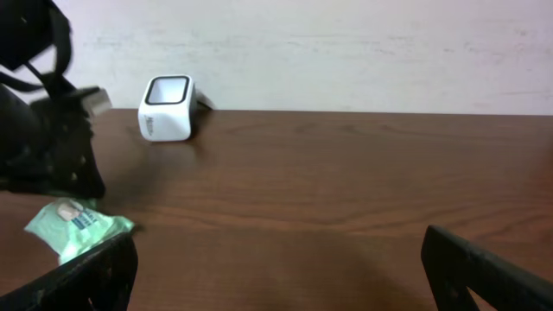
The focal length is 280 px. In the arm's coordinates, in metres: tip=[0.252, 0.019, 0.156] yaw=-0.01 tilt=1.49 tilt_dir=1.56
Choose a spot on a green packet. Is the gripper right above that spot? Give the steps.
Green packet: at (70, 225)
Going straight down, the gripper lands: below the picture
Offset right in the picture ~ -0.221 m
Offset up in the picture ~ 0.155 m
Picture right, in the arm's axes = (cos(yaw), sin(yaw)) = (cos(-0.01), sin(-0.01)) = (1.000, -0.010)
Picture up, in the arm's axes = (-sin(yaw), cos(yaw)) = (0.010, 1.000)
Move = offset right * picture right + offset up * picture up = -0.221 * (1.000, -0.010) + 0.155 * (0.010, 1.000) = (-0.219, 0.157) m
Goal = tip + move = (0.252, 0.019) + (-0.219, 0.157) = (0.033, 0.176) m
Distance to move = sqrt((-0.219)**2 + 0.157**2) = 0.269 m
Lined up (within 0.02 m)? 0.269 >= 0.02, so no
